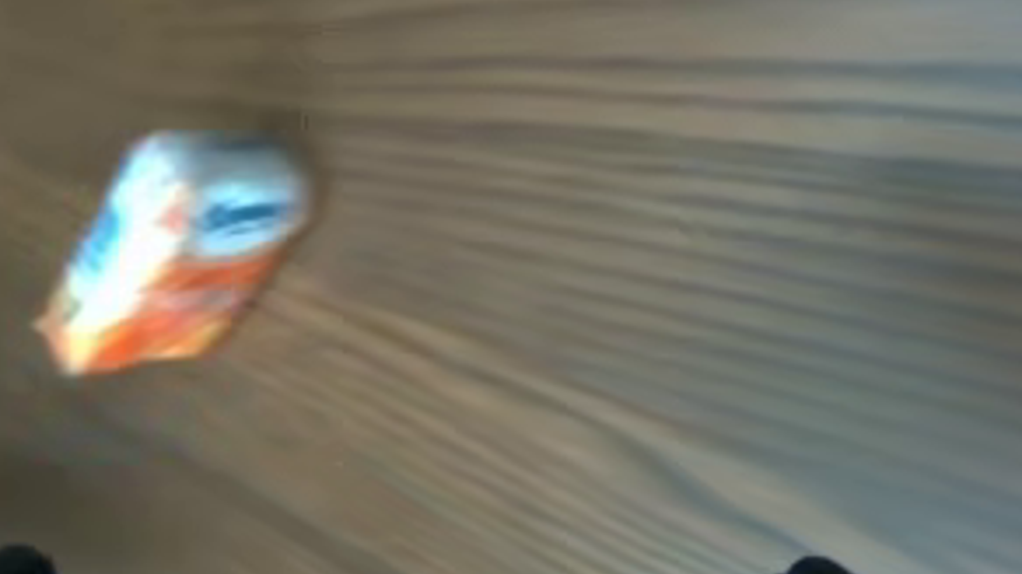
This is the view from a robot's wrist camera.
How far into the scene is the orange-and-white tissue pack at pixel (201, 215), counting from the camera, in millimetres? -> 306 millimetres.
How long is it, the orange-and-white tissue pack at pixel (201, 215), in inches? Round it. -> 3 inches.
